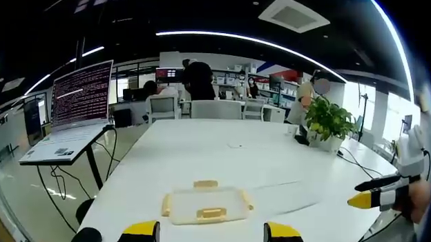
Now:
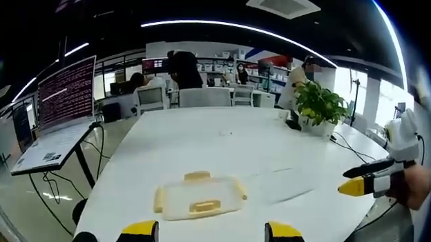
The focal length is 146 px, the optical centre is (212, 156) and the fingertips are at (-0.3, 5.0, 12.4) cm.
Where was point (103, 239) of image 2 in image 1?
[107, 236]
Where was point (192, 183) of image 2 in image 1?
[200, 190]
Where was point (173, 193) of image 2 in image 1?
[181, 199]
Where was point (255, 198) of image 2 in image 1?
[261, 209]
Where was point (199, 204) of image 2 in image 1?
[207, 210]
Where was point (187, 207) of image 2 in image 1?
[194, 213]
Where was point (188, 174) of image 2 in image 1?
[197, 182]
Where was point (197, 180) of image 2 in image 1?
[205, 189]
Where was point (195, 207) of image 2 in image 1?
[202, 213]
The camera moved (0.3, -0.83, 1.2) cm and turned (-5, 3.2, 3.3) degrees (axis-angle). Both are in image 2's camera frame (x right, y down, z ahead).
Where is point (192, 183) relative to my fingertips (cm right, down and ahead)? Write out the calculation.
Same point in image 1: (200, 190)
Lens distortion: small
Without the rotation = (200, 190) rotated by (5, -3.2, -3.3) degrees = (194, 178)
Shift in y = 178 - 183 = -5 px, too small to triangulate
Estimated depth ≈ 36.1 cm
Right of the camera = (x - centre x) * depth / focal length = (192 - 212) * 36.1 / 146 = -4.9 cm
Down from the camera = (y - centre y) * depth / focal length = (183 - 156) * 36.1 / 146 = 6.7 cm
Offset = (right, down, depth) - fingertips = (-4.9, 6.7, 36.1) - (-0.3, 5.0, 12.4) = (-4.6, 1.7, 23.7) cm
Between the fingers? no
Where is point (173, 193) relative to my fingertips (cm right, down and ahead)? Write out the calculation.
Same point in image 1: (181, 199)
Lens distortion: small
Without the rotation = (181, 199) rotated by (5, -3.2, -3.3) degrees = (175, 188)
Shift in y = 188 - 193 = -5 px, too small to triangulate
Estimated depth ≈ 32.8 cm
Right of the camera ≈ -9.0 cm
Down from the camera ≈ 8.6 cm
Offset = (right, down, depth) - fingertips = (-9.0, 8.6, 32.8) - (-0.3, 5.0, 12.4) = (-8.7, 3.6, 20.4) cm
Between the fingers? no
